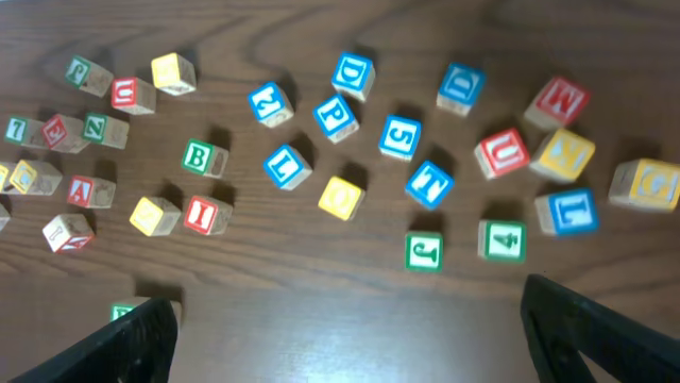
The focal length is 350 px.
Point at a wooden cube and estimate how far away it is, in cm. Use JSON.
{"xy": [67, 232], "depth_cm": 36.2}
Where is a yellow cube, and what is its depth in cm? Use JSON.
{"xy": [343, 195], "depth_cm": 30.2}
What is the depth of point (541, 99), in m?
0.274
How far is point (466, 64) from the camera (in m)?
0.317
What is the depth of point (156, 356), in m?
0.087
